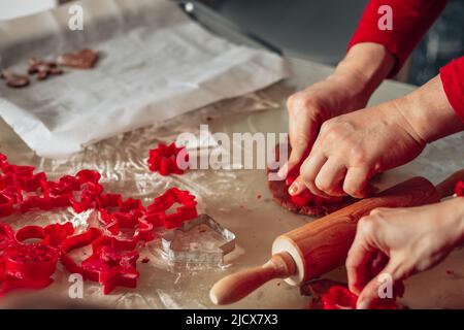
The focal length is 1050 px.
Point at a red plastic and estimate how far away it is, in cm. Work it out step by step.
Location: (111, 268)
Opposite edges: (83, 265), (137, 271)
Size in the image = √((137 − 83)² + (271 − 265)²) = 54 px
Real size ≈ 4.9 cm
Depth = focal length × real size ÷ size in the image = 1050 × 4.9 ÷ 54 = 95.3 cm
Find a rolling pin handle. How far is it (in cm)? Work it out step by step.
Location: (252, 279)
Opposite edges: (210, 298), (293, 260)
Size in the image = √((293 − 210)² + (298 − 260)²) = 91 px
Real size ≈ 7.7 cm
Depth = focal length × real size ÷ size in the image = 1050 × 7.7 ÷ 91 = 88.8 cm
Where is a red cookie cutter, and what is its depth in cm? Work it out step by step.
Location: (46, 233)
Opposite edges: (15, 235), (73, 231)
Size in the image = √((73 − 15)² + (235 − 231)²) = 58 px
Real size ≈ 5.5 cm
Depth = focal length × real size ÷ size in the image = 1050 × 5.5 ÷ 58 = 99.6 cm
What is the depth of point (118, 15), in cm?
140.2
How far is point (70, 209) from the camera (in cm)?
104.2
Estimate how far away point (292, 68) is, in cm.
134.9
